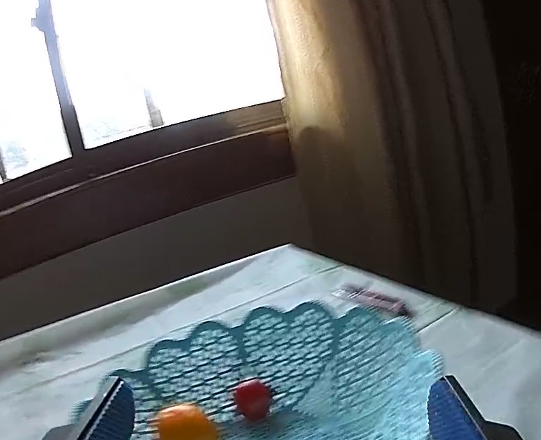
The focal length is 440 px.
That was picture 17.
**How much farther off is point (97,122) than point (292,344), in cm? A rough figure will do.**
57

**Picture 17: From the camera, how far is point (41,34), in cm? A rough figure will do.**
80

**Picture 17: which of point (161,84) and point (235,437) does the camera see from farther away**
point (161,84)

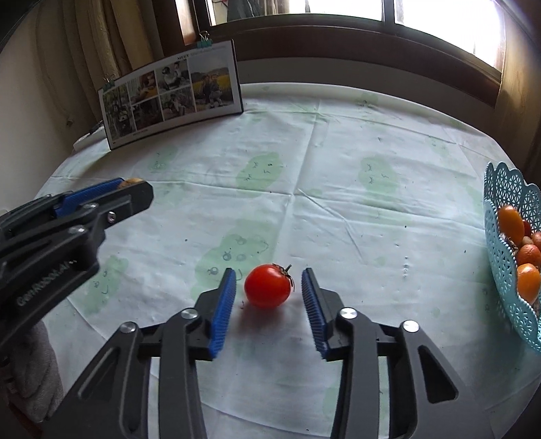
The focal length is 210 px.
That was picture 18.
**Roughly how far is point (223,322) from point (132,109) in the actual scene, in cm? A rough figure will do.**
41

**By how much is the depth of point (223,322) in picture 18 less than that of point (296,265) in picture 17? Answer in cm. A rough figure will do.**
48

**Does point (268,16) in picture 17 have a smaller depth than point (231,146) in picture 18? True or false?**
false

